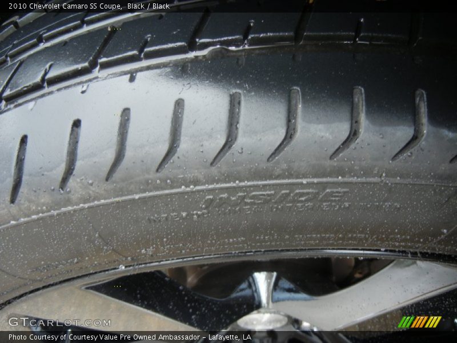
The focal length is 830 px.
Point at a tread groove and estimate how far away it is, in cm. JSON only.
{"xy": [289, 123], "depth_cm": 43.1}
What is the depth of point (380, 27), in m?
0.43
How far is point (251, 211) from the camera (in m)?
0.46
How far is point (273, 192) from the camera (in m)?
0.45
